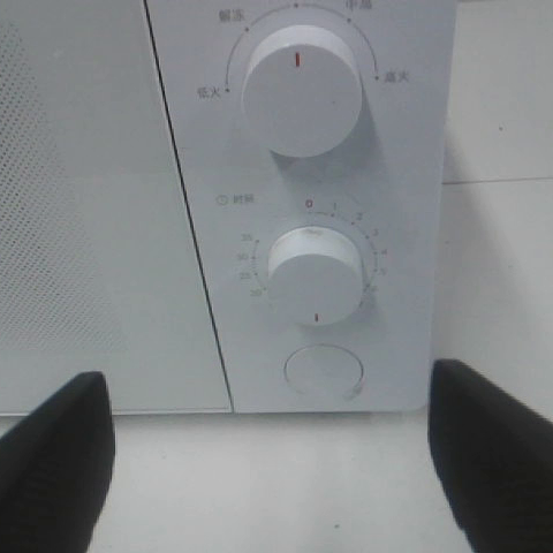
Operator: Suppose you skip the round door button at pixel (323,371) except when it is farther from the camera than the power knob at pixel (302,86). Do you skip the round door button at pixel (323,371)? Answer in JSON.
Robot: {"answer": "no"}
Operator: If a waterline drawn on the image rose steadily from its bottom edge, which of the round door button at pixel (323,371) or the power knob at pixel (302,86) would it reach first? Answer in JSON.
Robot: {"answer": "the round door button"}
